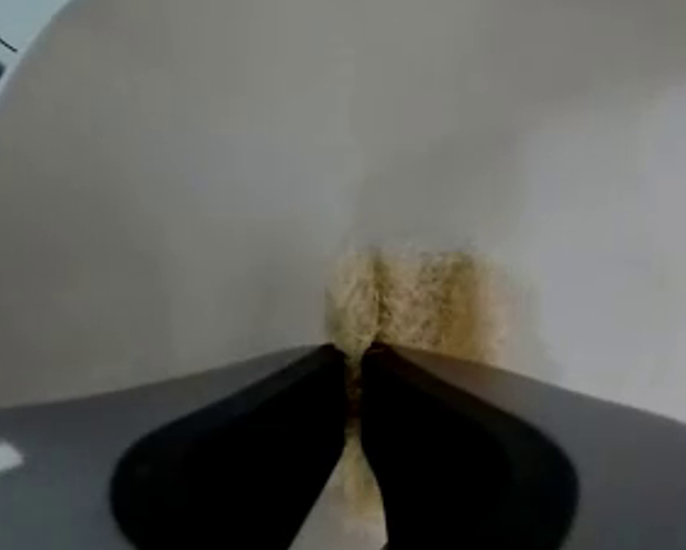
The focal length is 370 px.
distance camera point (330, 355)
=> Looks like 11.4cm.
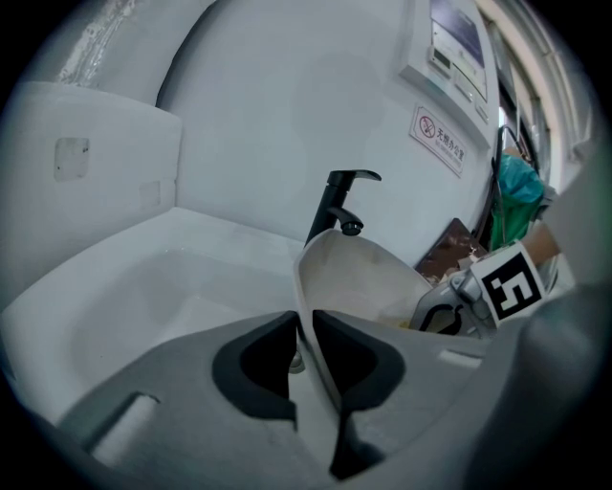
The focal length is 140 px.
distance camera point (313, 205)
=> Looks like 34.0cm.
